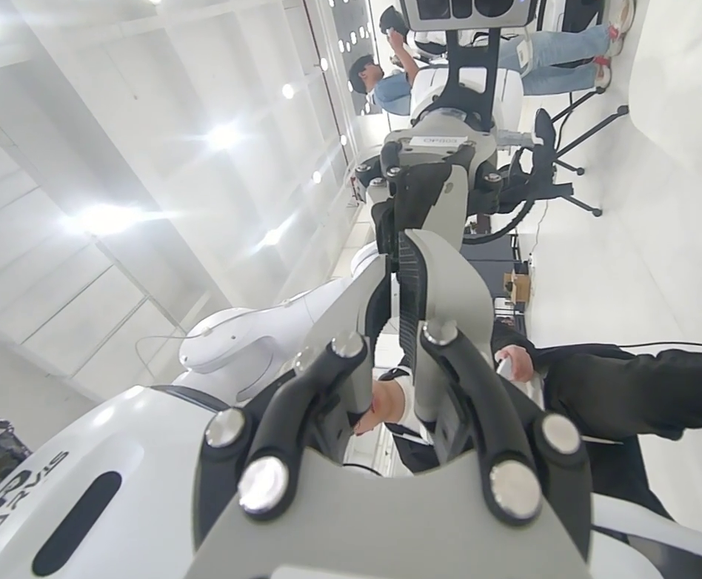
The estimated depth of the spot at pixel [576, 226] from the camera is 241 centimetres.
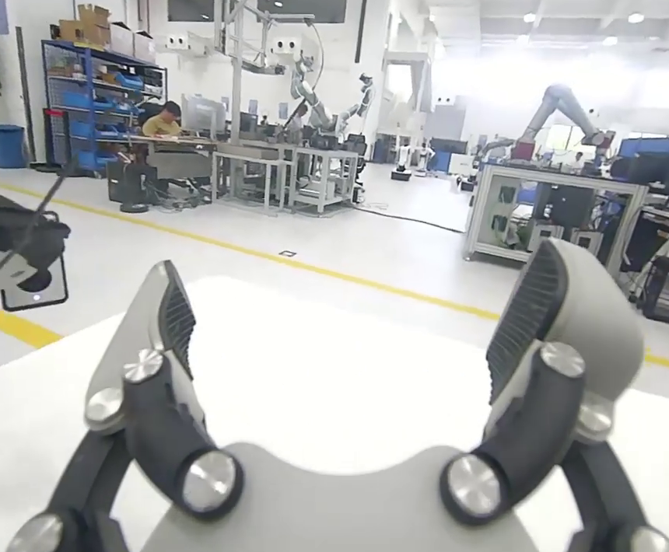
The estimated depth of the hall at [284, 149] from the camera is 407 centimetres.
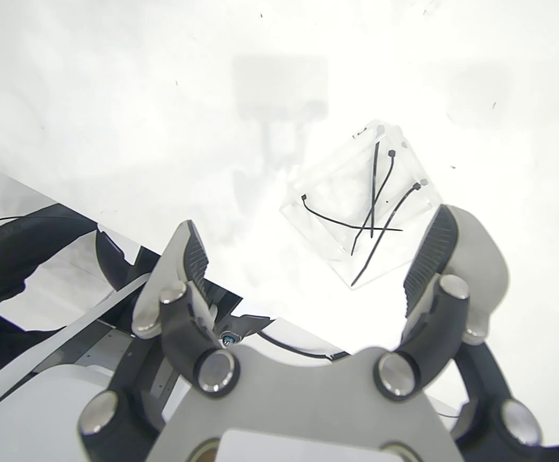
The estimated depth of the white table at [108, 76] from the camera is 18 centimetres.
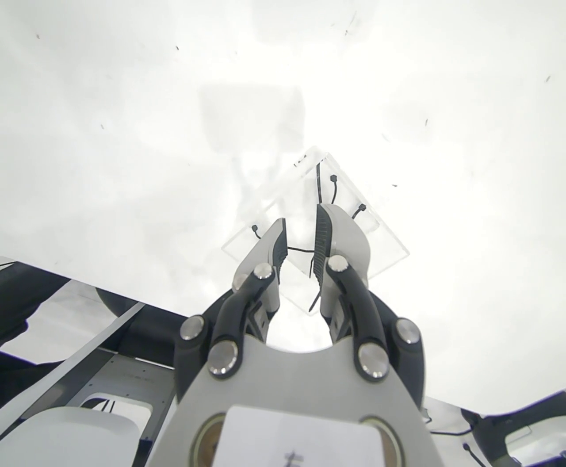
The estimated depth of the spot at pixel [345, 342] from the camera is 6 centimetres.
